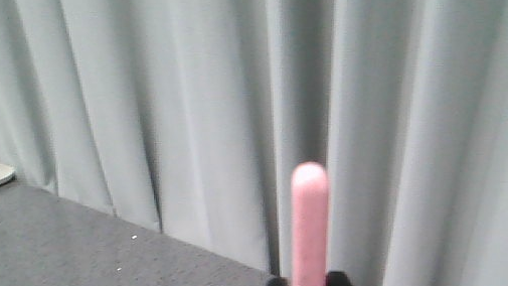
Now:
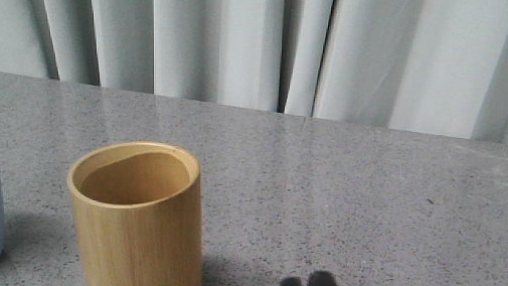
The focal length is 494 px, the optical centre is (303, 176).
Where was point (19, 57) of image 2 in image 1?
[243, 250]
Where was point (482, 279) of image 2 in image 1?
out of view
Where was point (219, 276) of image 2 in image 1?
out of view
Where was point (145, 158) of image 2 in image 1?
out of view
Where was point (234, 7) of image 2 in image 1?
[495, 246]
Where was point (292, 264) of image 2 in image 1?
out of view
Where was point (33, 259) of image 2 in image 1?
out of view
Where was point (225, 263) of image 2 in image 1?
out of view
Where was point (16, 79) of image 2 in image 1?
[237, 273]
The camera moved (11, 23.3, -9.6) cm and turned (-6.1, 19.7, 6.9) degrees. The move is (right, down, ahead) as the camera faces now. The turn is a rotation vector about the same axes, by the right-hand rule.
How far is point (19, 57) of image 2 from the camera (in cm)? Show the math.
Same point in image 1: (243, 250)
Lens distortion: small
Without the rotation = (243, 250) rotated by (6.1, -19.7, -6.9) degrees = (65, 220)
Parallax in y = 220 - 57 = 163 px
Pixels from centre = 220 - 176 = 44 px
Depth = (focal length × move down - pixels from centre × move ahead) / parallax = (494 × 23.3 - 44 × (-9.6)) / 163 = (11510.2 - (-422.4)) / 163 = 11932.6 / 163 = 73.2 cm
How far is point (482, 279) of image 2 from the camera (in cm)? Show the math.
Same point in image 1: out of view, so can't triangulate
Depth by eye ≈ 45.8 cm
